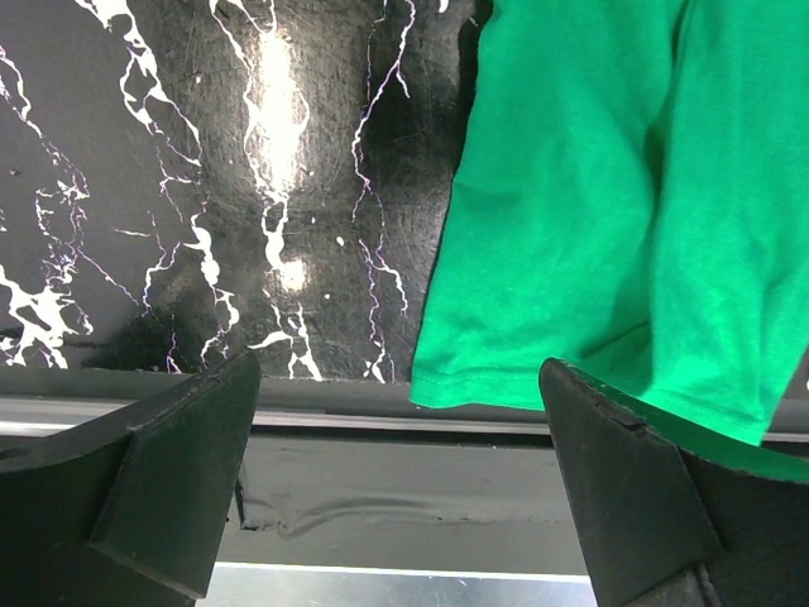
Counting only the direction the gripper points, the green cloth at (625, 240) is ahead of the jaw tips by 68 mm.
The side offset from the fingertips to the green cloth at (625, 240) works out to 90 mm right.
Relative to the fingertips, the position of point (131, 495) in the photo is lower.
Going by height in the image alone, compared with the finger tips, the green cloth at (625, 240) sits higher.
